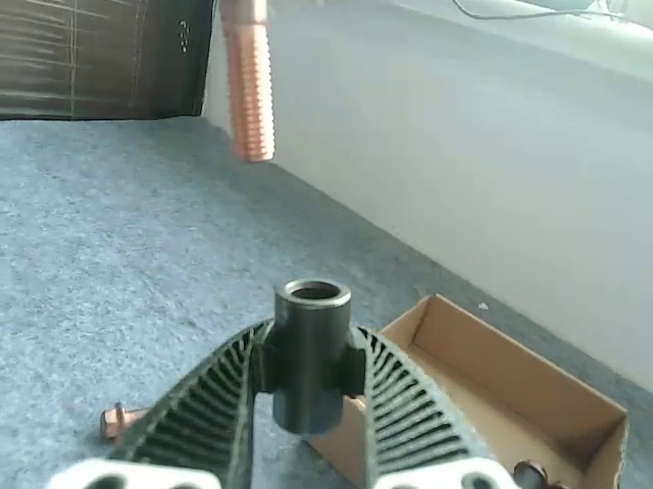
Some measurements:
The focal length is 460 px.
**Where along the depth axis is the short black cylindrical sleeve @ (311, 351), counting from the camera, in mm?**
107 mm

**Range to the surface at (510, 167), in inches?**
18 in

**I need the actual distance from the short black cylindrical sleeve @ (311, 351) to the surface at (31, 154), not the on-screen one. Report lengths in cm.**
53 cm

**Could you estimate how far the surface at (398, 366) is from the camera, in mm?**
103 mm

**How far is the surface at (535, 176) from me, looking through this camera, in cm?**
45 cm

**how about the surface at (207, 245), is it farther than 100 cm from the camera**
no

